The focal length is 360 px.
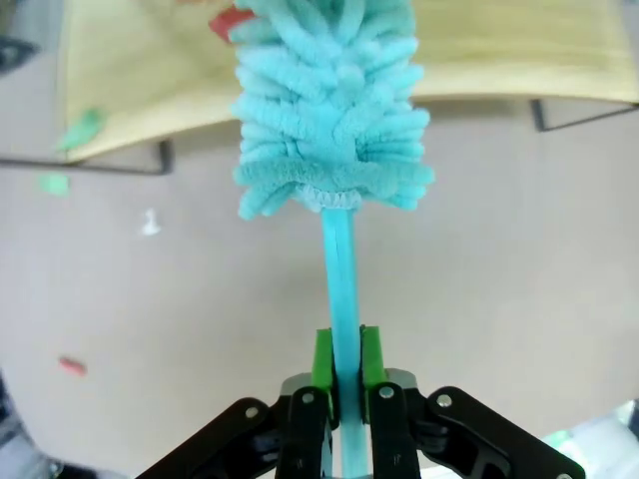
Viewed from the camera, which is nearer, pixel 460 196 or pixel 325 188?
pixel 325 188

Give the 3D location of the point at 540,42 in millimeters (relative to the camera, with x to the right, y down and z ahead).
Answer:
(135, -125, 169)

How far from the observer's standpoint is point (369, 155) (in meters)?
0.13

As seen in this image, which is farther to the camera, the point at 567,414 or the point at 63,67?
the point at 567,414

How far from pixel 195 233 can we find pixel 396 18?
0.969 ft

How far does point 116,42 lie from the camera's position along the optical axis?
173 mm

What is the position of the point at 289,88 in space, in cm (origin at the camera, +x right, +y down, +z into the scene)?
(-1.2, -5.6, 12.0)

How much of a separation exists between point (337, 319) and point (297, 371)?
10.75 inches

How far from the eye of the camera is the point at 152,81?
177mm

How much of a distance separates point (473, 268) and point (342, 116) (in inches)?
11.18

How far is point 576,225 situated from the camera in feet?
1.13

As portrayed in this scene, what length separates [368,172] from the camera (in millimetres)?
125

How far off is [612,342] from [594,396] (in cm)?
8.3

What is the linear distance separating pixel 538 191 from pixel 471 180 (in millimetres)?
83

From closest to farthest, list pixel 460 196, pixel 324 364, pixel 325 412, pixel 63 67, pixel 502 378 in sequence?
pixel 325 412, pixel 324 364, pixel 63 67, pixel 460 196, pixel 502 378

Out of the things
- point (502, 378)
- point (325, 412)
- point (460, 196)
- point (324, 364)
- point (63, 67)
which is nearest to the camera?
point (325, 412)

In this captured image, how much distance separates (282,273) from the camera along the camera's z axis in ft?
1.17

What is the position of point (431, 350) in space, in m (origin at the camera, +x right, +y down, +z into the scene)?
(0.118, 0.113, 0.365)

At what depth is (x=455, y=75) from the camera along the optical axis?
0.571 feet

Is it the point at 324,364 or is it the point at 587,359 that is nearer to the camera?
the point at 324,364

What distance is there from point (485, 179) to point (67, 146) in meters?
0.36

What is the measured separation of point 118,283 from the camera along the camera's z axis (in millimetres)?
363

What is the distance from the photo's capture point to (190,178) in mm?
346
